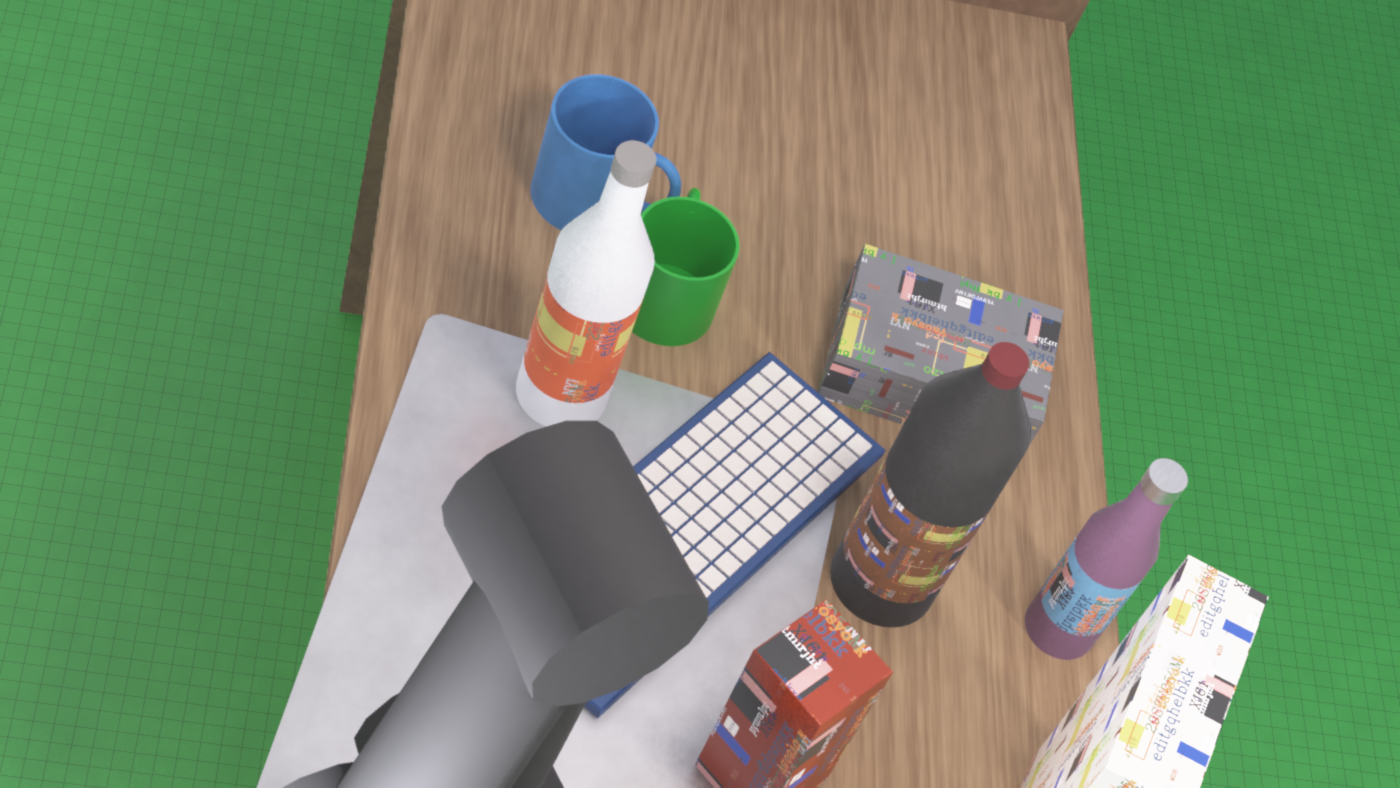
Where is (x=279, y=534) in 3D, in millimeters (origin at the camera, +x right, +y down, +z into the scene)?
(-456, 152, 2560)

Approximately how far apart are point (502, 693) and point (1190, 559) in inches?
21.31

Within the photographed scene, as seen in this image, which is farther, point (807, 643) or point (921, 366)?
point (921, 366)

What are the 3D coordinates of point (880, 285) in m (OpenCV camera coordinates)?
(0.152, -0.092, 1.994)

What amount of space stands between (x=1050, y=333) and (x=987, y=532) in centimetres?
18.4

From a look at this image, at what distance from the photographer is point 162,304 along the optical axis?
8.838 ft

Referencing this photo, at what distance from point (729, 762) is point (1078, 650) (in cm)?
33.2

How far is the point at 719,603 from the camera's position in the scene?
6.040 feet

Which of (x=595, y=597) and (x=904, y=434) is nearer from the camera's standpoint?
(x=595, y=597)

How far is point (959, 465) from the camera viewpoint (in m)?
1.693

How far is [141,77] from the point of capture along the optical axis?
2.873m

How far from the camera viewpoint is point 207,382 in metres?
2.648

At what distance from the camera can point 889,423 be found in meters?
1.996

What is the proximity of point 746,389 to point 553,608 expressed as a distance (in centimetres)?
73.8

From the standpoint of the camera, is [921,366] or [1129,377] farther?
[1129,377]

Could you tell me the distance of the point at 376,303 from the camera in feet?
6.385

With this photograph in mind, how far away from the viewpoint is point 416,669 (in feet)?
4.300

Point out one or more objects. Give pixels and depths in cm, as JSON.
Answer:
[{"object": "bottle", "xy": [934, 489], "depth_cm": 172.3}]
